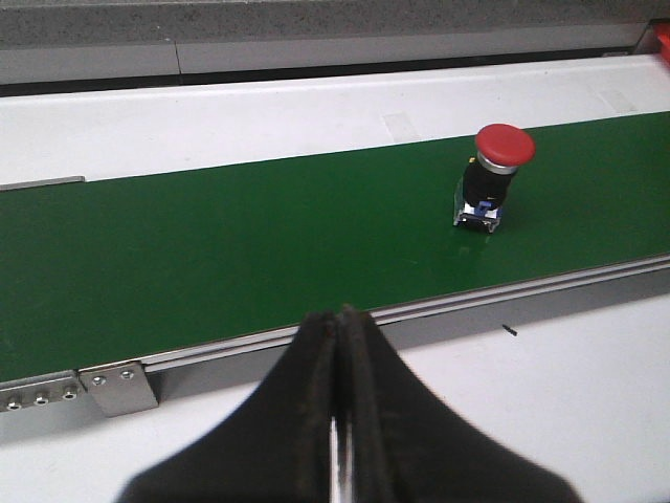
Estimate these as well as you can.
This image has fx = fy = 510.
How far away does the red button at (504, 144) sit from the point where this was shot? approximately 12.7 in
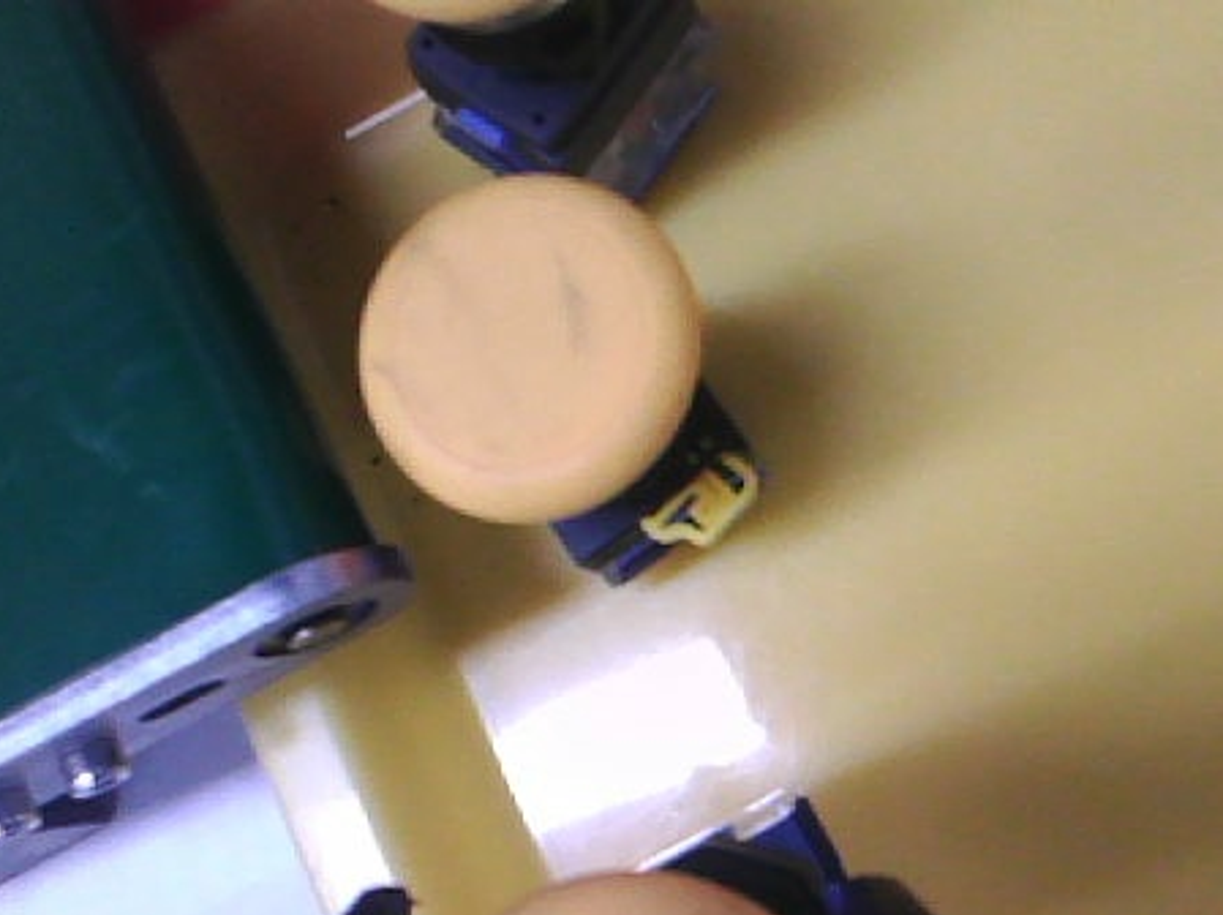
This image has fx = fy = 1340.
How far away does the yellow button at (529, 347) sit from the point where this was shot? approximately 5.7 in
